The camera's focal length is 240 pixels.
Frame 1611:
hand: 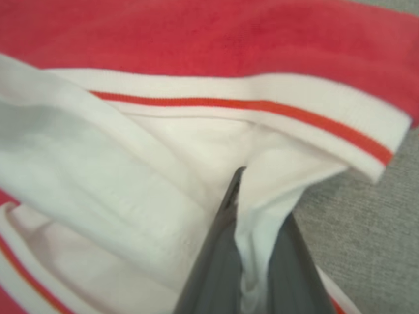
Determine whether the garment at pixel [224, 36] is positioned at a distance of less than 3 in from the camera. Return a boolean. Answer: False
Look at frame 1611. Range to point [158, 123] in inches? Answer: 4.0
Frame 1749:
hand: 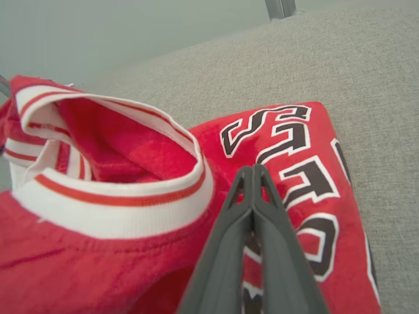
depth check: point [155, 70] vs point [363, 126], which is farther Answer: point [155, 70]
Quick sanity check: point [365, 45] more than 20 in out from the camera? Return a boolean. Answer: False
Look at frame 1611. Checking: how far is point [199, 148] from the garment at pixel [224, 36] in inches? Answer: 1.9
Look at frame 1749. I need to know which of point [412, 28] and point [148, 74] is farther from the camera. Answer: point [148, 74]
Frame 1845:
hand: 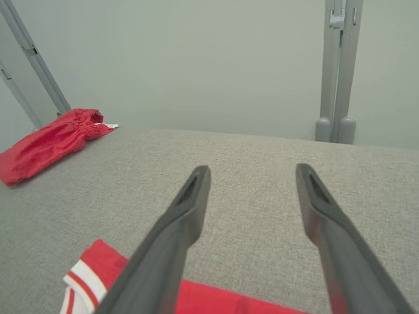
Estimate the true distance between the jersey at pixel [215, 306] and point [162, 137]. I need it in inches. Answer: 12.4
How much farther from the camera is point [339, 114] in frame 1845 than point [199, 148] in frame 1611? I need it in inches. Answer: 17.4
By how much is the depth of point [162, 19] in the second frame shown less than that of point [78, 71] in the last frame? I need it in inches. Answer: 8.4
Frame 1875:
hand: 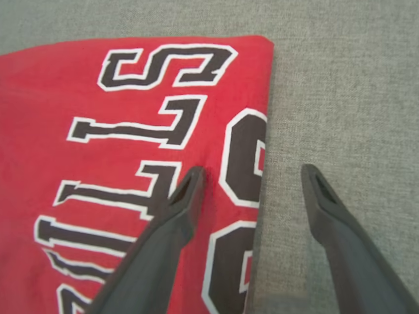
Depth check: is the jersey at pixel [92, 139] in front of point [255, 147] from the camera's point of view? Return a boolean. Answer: False
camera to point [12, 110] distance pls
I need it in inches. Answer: 7.1
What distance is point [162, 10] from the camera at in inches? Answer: 6.5
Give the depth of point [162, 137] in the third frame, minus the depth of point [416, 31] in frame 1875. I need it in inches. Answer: 13.5
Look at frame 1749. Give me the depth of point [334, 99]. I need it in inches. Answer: 7.0
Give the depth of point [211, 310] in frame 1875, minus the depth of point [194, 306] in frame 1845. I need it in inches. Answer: -3.2
